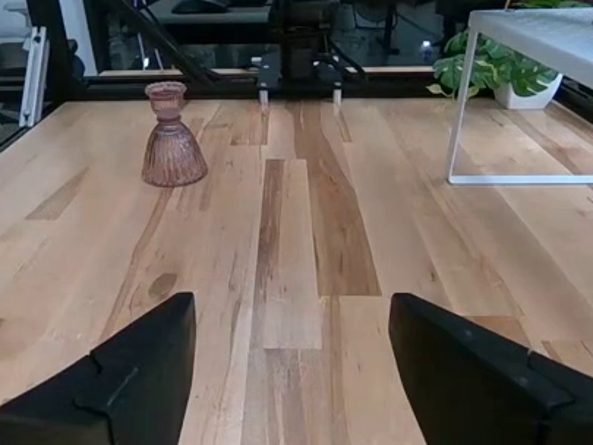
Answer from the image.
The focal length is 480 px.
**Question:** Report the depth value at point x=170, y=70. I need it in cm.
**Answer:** 76.7 centimetres

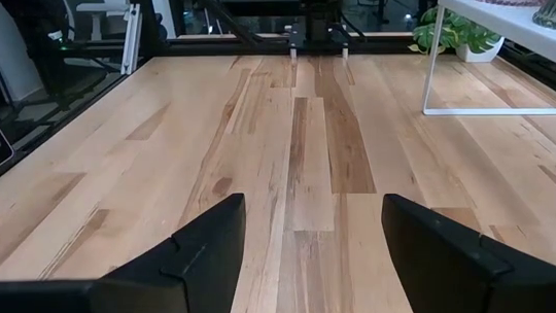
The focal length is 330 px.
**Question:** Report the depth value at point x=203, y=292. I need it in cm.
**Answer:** 6.7 centimetres

